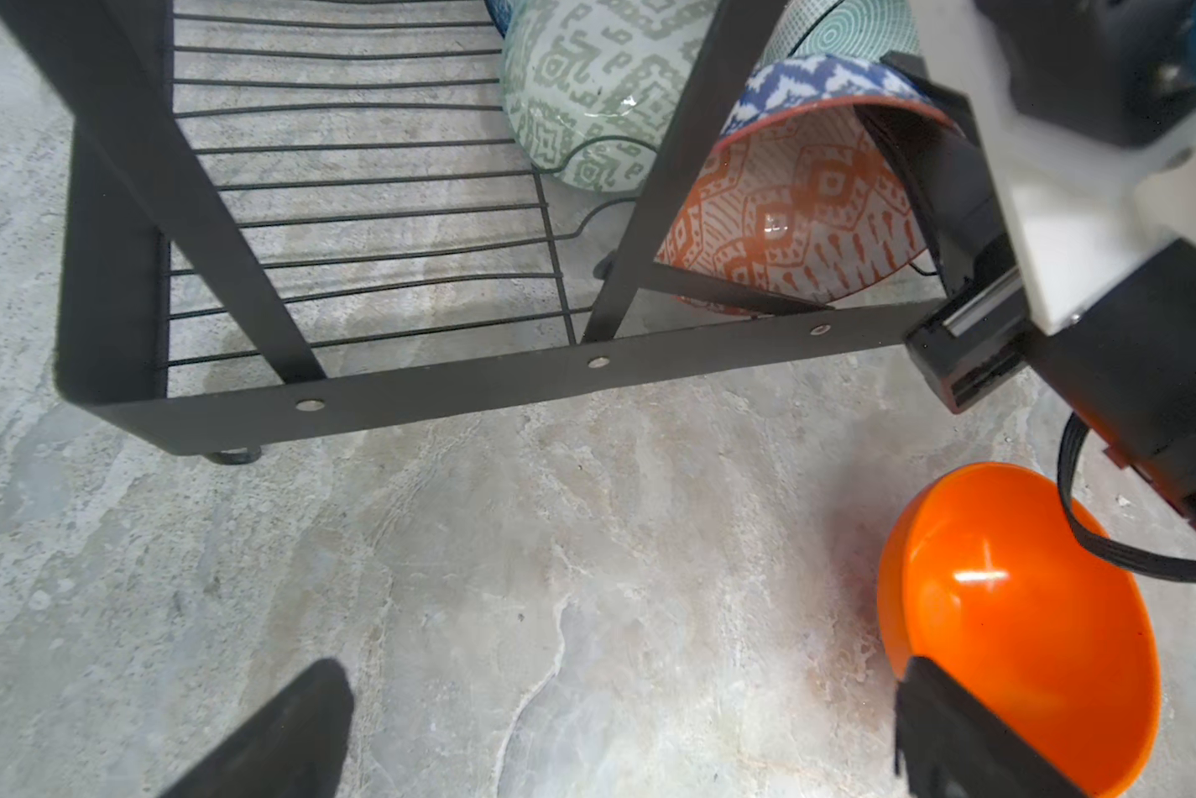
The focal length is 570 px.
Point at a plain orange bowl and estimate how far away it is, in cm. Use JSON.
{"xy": [998, 601], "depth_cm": 24.7}
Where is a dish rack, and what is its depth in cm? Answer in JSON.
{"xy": [321, 230], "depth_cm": 26.0}
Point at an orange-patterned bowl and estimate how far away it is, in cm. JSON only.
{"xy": [796, 219], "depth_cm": 25.2}
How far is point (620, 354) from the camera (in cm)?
20.9
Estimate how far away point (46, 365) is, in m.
0.22
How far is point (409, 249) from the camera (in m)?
0.27
